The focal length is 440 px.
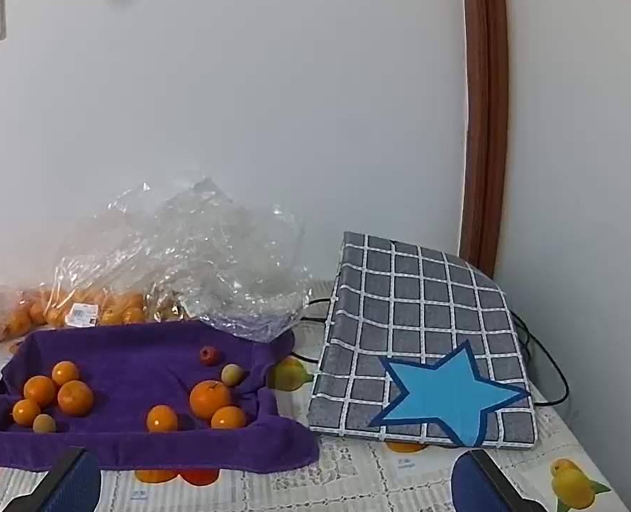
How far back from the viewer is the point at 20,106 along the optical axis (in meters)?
0.559

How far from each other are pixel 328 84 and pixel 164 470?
1.893 ft

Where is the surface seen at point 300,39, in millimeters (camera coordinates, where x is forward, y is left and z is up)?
(617, 15, 337)

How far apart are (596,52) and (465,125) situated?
30.3cm

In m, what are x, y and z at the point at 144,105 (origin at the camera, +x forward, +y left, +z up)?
(0.608, 0.252, 0.240)

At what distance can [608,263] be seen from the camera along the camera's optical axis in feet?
1.477

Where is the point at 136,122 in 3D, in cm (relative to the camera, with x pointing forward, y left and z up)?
(61.4, 26.8, 21.6)

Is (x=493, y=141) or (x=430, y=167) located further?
(x=430, y=167)

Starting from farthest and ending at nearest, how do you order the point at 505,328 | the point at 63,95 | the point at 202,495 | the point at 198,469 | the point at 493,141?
the point at 493,141
the point at 63,95
the point at 505,328
the point at 198,469
the point at 202,495

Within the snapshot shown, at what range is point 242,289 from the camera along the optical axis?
567 mm

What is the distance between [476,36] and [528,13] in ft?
0.346

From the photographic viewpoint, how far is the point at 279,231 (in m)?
0.519

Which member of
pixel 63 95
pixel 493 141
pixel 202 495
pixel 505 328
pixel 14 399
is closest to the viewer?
pixel 202 495

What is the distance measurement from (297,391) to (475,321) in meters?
0.241

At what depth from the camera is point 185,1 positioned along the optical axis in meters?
0.562

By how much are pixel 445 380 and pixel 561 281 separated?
25.4 centimetres

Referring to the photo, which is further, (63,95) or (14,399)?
(63,95)

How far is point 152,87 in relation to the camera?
60.1cm

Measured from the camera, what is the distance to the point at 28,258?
2.118 feet

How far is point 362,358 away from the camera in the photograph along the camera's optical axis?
19.26 inches

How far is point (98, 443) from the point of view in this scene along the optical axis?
0.342m

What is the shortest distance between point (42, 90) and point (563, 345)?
86.4cm

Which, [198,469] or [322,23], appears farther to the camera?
[322,23]
